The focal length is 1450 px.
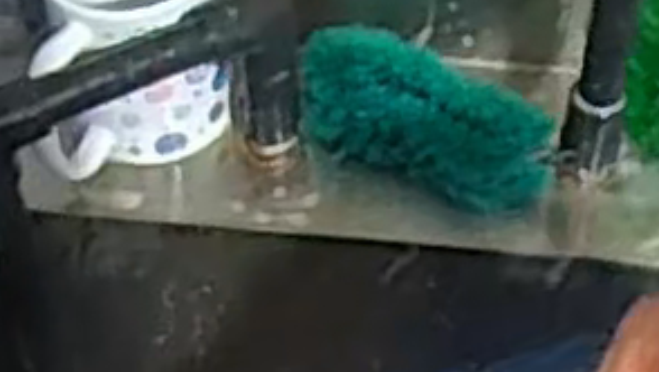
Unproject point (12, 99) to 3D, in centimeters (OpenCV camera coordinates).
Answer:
(-13.0, -3.6, 60.8)

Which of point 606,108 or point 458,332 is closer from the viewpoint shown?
point 606,108

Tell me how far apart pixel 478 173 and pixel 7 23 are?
25.9 cm

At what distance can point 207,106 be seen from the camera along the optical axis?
27.00 inches

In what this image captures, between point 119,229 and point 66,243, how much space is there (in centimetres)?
2.5

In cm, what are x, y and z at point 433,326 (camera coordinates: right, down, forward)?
(5.2, 6.9, 72.1)

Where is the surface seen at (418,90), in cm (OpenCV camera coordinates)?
(4.1, -4.4, 67.1)

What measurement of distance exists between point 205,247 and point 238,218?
0.115 ft

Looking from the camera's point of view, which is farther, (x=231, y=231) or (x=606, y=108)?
(x=231, y=231)

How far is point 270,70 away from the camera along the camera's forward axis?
65.1 centimetres

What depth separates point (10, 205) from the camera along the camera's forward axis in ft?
2.092

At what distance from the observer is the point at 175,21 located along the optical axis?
62.8 centimetres

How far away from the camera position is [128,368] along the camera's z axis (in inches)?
31.03

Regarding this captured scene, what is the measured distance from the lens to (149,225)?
698 millimetres

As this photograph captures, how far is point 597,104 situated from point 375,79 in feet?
0.346

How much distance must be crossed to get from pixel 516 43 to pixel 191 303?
0.204 metres

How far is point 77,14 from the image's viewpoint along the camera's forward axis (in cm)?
62.5

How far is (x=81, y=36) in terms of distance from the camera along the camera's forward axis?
0.625 m

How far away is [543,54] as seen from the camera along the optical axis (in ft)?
2.337

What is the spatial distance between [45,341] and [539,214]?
9.75 inches
